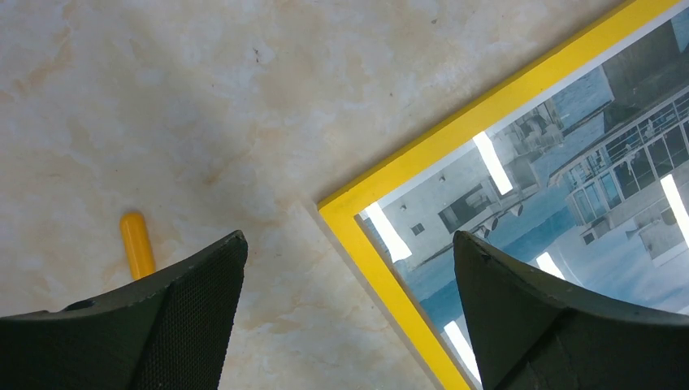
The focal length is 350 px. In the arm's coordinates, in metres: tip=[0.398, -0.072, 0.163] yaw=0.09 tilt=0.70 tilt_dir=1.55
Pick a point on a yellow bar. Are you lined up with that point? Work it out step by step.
Yellow bar: at (132, 223)
Spot straight below the gripper: (333, 188)
Gap right in the picture ≈ -0.155 m
Gap up in the picture ≈ -0.024 m
Picture right, in the arm's axes = (cos(yaw), sin(yaw)) = (cos(0.09), sin(0.09)) = (0.996, 0.090)
Picture up, in the arm's axes = (-sin(yaw), cos(yaw)) = (-0.090, 0.996)
Move = gap right · picture right + gap up · picture up = -0.155 · (0.996, 0.090) + (-0.024) · (-0.090, 0.996) = (-0.152, -0.038) m
New position = tip + move = (0.398, -0.072) + (-0.152, -0.038) = (0.246, -0.110) m
Length of the move = √((-0.152)² + (-0.038)²) = 0.157 m
Lined up (within 0.02 m)? 0.157 ≥ 0.02, so no
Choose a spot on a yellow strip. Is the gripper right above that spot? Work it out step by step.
Yellow strip: at (568, 57)
Spot straight below the gripper: (333, 188)
Gap right in the picture ≈ 0.187 m
Gap up in the picture ≈ 0.106 m
Picture right, in the arm's axes = (cos(yaw), sin(yaw)) = (cos(0.09), sin(0.09)) = (0.996, 0.090)
Picture up, in the arm's axes = (-sin(yaw), cos(yaw)) = (-0.090, 0.996)
Move = gap right · picture right + gap up · picture up = 0.187 · (0.996, 0.090) + 0.106 · (-0.090, 0.996) = (0.177, 0.122) m
New position = tip + move = (0.398, -0.072) + (0.177, 0.122) = (0.575, 0.050) m
Length of the move = √(0.177² + 0.122²) = 0.215 m
Lined up (within 0.02 m)? 0.215 ≥ 0.02, so no
